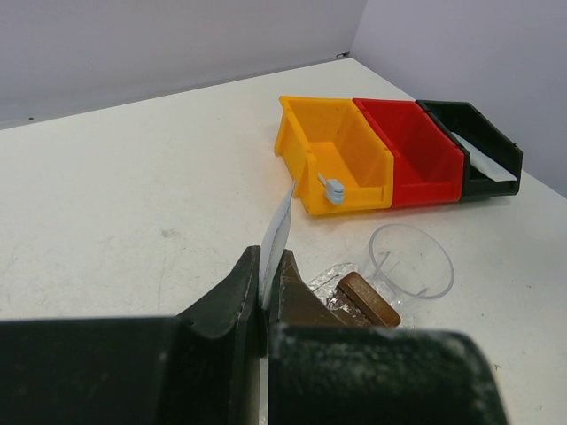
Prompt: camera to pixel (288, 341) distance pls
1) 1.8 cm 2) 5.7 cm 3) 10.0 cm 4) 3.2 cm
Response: 4) 3.2 cm

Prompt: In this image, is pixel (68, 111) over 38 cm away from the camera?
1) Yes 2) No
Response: 1) Yes

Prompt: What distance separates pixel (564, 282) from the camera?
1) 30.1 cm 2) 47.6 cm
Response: 2) 47.6 cm

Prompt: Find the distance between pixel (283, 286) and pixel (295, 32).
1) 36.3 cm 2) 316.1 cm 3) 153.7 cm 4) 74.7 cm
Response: 4) 74.7 cm

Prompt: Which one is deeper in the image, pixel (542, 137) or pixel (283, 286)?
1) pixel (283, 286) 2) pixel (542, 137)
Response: 2) pixel (542, 137)

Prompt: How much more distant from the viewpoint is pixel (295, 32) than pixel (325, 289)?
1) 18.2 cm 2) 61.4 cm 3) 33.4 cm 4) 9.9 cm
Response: 3) 33.4 cm

